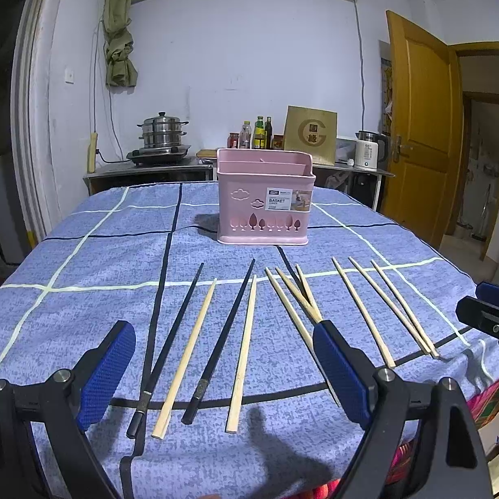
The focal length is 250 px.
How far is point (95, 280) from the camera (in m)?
0.292
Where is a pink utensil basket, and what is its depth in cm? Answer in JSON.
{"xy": [265, 186], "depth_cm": 35.0}
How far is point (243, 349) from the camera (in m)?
0.205
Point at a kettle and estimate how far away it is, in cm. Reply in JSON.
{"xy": [367, 150], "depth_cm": 120.6}
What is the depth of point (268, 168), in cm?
38.0
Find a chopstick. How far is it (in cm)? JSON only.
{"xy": [380, 343], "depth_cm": 19.7}
